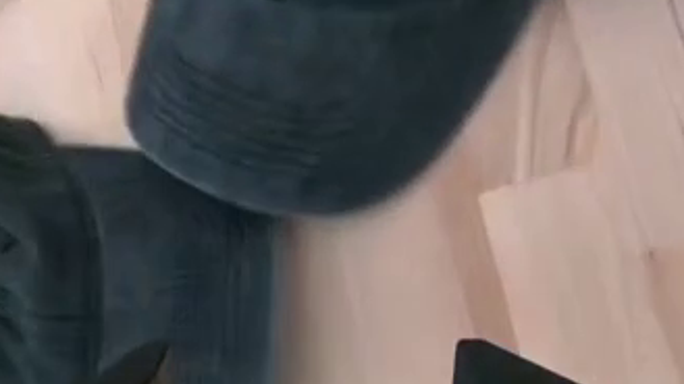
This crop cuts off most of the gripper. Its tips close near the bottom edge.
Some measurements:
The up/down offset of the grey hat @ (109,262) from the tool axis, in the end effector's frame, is 0.04 m down.
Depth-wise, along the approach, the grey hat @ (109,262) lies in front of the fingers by 0.16 m.
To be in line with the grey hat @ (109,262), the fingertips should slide 0.07 m to the left.
